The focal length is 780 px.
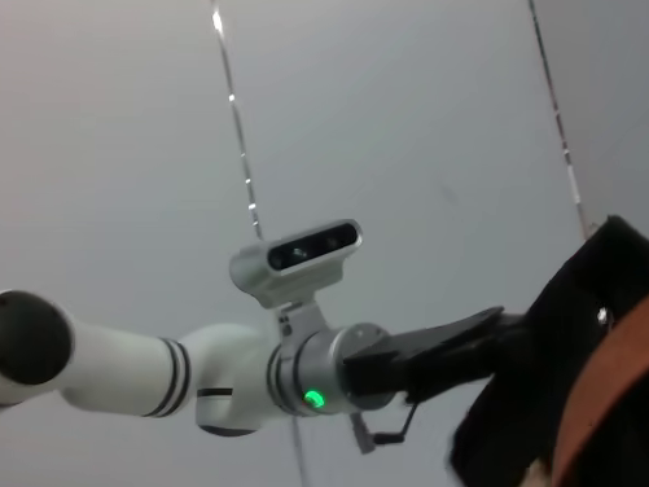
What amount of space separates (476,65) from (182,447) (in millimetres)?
580

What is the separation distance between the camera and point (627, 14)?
84.8 cm

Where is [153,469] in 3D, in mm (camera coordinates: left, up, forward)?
(181, -240, 846)

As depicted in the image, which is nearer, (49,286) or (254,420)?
(254,420)

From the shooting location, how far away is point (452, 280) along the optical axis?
0.950 meters

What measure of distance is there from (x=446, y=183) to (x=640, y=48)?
0.264m

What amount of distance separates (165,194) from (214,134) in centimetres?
9.1

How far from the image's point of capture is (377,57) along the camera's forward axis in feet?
3.167

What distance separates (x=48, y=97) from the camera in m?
0.868

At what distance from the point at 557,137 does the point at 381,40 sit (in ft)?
0.847

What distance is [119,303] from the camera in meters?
0.863

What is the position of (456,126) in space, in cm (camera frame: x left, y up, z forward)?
(-16.5, 14.7, 97.6)

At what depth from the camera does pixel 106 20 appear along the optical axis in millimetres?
892

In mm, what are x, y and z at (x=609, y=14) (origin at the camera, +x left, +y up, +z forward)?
(-320, 257, 876)

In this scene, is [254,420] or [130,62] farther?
[130,62]

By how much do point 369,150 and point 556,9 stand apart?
292mm

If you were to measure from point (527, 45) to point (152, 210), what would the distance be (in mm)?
519

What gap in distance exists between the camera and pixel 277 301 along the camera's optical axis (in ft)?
2.026

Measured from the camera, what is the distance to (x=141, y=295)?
86.9 cm

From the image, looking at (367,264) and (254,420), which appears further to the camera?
(367,264)

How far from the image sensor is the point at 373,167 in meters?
0.947
